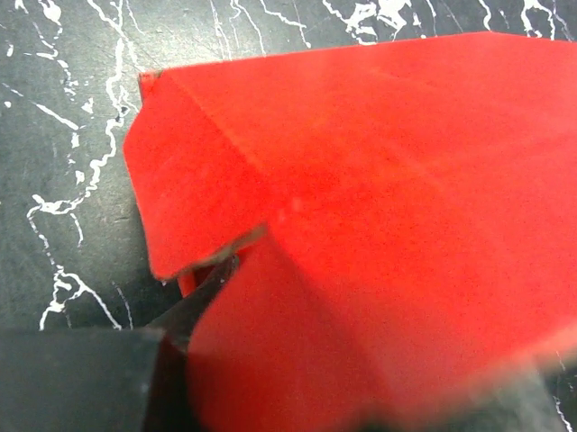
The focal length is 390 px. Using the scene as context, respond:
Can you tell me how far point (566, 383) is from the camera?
22.4cm

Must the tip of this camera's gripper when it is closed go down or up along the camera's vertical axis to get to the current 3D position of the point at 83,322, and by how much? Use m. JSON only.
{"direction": "down", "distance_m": 0.022}

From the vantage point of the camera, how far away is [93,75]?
15.3 centimetres

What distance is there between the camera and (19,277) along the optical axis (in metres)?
0.135

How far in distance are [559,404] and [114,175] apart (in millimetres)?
153

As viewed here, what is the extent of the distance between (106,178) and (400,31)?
0.548ft

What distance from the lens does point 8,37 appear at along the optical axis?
5.60 inches

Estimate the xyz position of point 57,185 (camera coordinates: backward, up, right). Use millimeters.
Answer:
(-143, 12, -90)

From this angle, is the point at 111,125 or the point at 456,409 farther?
the point at 111,125

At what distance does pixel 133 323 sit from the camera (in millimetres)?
148

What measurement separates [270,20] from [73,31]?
0.088 meters

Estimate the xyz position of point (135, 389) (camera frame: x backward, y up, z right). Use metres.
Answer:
(-0.034, -0.016, -0.014)

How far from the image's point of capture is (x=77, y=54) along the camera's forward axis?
15.1cm

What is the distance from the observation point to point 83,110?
5.89 inches

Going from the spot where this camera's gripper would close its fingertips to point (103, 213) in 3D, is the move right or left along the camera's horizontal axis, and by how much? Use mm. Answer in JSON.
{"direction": "left", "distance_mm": 55}

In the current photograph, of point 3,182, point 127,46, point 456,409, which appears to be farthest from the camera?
point 127,46

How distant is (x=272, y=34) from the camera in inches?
7.26

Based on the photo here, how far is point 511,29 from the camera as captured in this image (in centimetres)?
24.1

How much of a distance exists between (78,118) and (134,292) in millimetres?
74

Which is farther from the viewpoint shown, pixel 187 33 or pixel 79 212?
pixel 187 33

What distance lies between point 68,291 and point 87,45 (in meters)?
0.101

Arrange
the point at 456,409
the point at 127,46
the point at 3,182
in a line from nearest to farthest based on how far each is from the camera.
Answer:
the point at 456,409, the point at 3,182, the point at 127,46

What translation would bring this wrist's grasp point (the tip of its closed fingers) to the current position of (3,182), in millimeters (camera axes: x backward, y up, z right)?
(12, 32, -89)

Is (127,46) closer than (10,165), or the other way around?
(10,165)

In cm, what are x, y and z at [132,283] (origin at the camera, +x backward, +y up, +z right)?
(-14.9, -2.7, -6.2)

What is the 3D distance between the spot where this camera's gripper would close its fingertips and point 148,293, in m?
0.040
